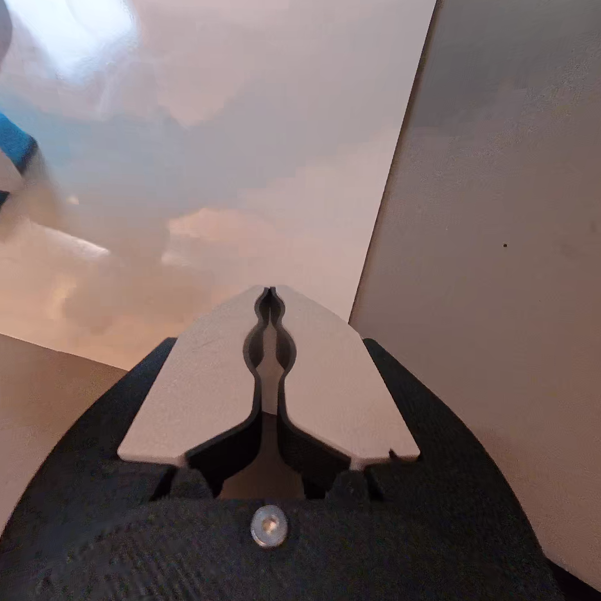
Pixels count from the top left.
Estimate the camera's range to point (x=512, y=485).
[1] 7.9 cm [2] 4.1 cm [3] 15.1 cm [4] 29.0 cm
[3]
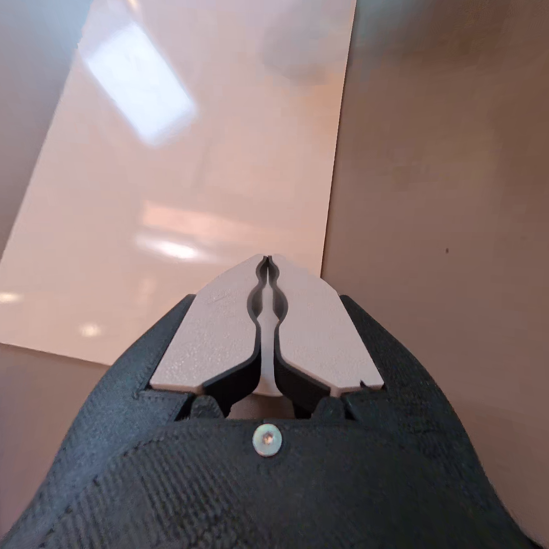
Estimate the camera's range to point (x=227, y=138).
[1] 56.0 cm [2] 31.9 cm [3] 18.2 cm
[3]
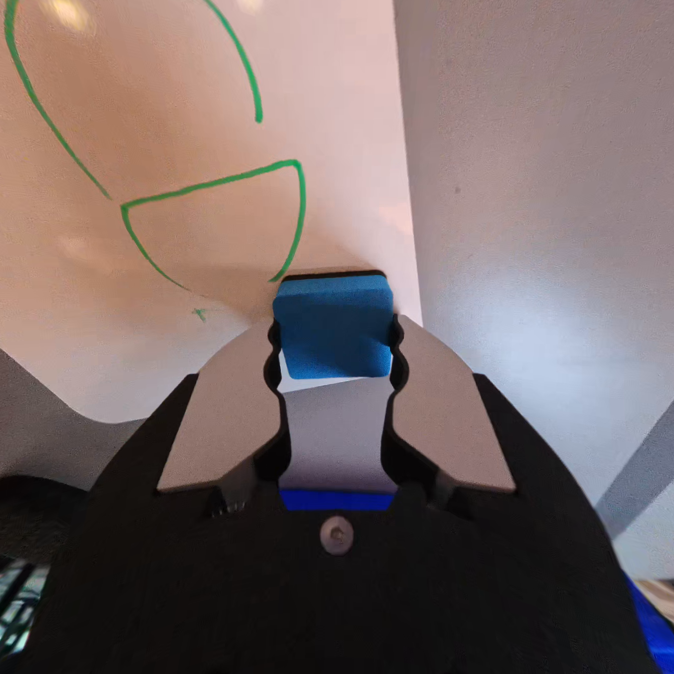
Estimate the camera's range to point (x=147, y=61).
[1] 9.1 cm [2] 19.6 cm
[1]
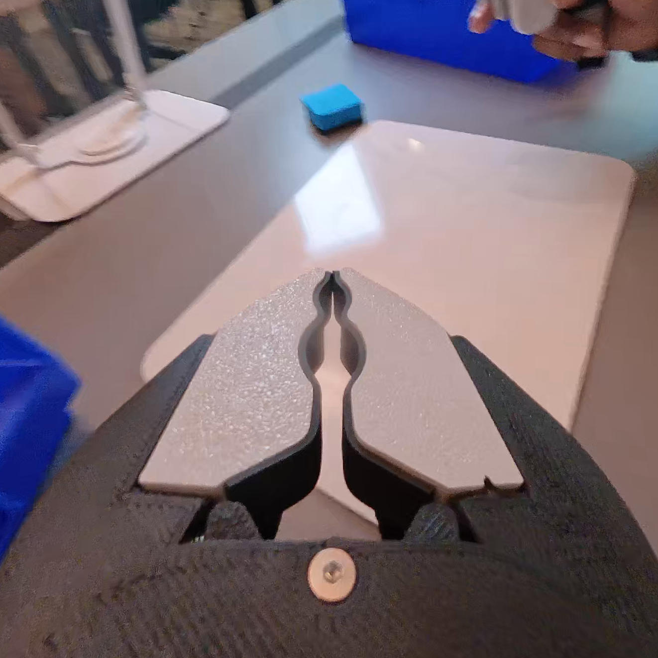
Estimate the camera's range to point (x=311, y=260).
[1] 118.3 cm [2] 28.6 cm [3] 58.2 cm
[2]
